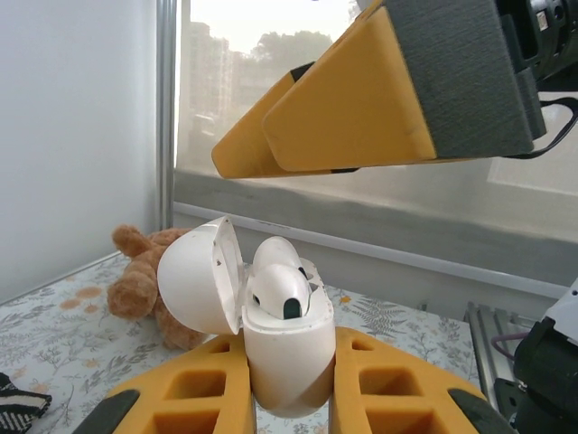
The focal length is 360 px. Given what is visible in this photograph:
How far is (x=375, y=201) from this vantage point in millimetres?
780

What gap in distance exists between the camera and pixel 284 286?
78 millimetres

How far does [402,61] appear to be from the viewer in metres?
0.07

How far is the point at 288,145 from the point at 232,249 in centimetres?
3.2

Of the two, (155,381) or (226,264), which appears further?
(226,264)

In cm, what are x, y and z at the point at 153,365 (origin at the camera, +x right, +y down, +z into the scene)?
(-17.4, 19.6, 46.6)

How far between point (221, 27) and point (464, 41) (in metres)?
0.84

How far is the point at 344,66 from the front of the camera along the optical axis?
0.259 ft

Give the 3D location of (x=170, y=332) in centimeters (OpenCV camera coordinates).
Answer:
(-15.7, 15.7, 48.2)

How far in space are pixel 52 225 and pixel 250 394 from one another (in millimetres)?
741

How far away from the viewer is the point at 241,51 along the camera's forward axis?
31.41 inches

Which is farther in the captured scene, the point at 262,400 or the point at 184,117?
the point at 184,117

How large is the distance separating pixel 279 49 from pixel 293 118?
2.494 feet

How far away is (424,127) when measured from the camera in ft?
0.25

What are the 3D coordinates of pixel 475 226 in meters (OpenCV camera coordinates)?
(0.388, 0.019, 0.720)

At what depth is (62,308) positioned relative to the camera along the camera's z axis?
562 mm

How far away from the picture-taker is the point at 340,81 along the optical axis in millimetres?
80

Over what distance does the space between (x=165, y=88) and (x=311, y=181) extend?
15.50 inches

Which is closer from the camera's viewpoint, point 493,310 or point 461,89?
point 461,89

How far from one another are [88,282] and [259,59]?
57.8cm

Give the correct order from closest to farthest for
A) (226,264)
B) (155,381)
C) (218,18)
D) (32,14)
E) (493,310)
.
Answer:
(155,381) → (226,264) → (32,14) → (493,310) → (218,18)

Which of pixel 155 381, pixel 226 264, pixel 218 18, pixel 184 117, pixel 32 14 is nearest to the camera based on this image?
pixel 155 381

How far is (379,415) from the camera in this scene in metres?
0.06
